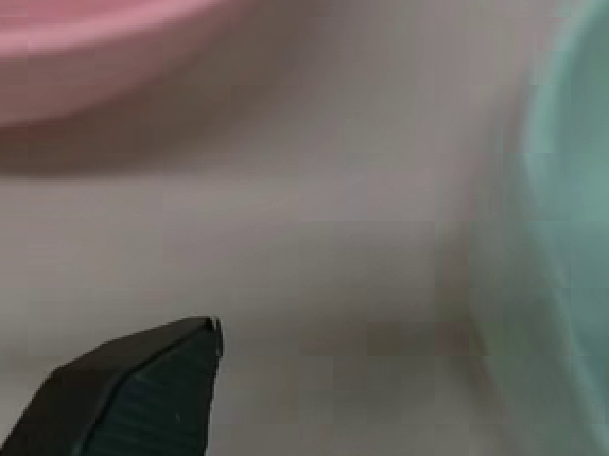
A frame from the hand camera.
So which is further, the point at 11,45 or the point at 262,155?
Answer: The point at 262,155
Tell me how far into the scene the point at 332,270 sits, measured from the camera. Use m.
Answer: 0.169 m
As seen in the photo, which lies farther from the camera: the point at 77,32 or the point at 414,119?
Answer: The point at 414,119
